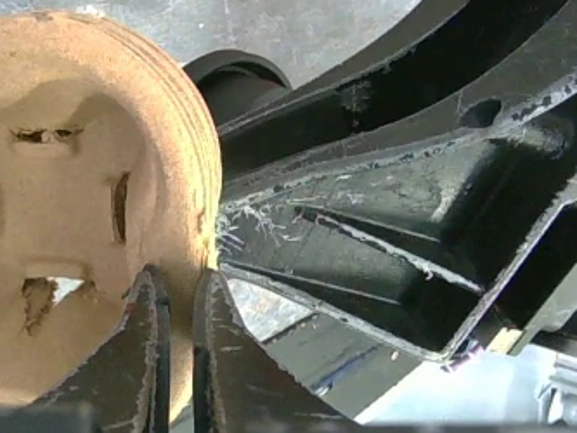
Operator: If I'm looking through this camera, how far away is the spot at pixel (x=134, y=49)?
Robot: 14 centimeters.
Operator: I'm trying to figure out how much farther back the spot at pixel (x=524, y=19) is than the spot at pixel (x=224, y=212). Any idea?
Robot: 3 centimeters.
Operator: Distance from camera: which is greater, the spot at pixel (x=227, y=167) or the spot at pixel (x=392, y=167)?
Robot: The spot at pixel (x=227, y=167).
Operator: what is distance between the spot at pixel (x=451, y=109) and the spot at pixel (x=392, y=167)
Robot: 2 centimeters.
Operator: The spot at pixel (x=512, y=165) — depth?
Robot: 17 centimeters.
